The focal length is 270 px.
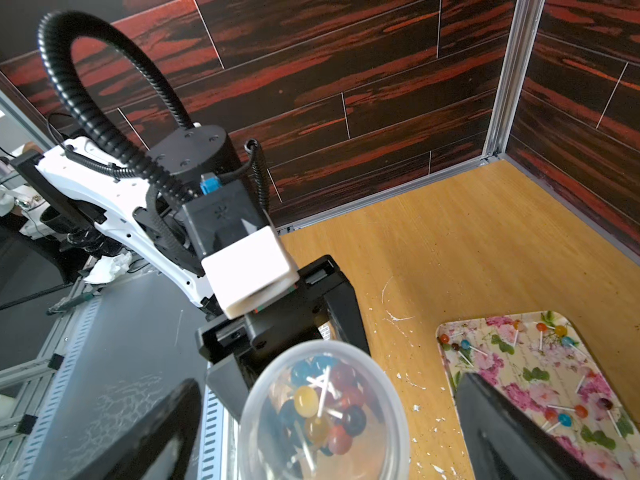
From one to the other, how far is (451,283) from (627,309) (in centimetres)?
26.8

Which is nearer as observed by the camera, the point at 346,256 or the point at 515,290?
the point at 515,290

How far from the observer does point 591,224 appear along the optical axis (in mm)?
550

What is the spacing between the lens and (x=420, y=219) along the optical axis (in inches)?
26.34

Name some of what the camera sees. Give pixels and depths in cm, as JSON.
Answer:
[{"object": "tray", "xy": [517, 361], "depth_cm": 42.9}]

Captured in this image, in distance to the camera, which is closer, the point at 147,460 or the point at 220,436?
the point at 147,460

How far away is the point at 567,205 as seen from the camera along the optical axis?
596 millimetres

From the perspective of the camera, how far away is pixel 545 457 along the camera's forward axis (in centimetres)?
6.2

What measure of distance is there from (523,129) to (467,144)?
132mm

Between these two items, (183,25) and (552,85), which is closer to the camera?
(183,25)

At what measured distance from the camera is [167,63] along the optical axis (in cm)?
50.9

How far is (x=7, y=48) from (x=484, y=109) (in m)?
0.997

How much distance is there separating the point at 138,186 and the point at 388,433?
0.340 metres

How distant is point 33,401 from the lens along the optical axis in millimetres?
608

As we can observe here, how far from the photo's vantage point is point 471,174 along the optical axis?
0.725 meters

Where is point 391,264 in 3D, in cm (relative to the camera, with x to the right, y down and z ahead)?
(16.4, 5.1, 60.8)

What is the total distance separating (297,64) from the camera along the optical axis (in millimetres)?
555

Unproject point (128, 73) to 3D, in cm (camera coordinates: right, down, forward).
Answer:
(-36.0, -29.2, 50.7)
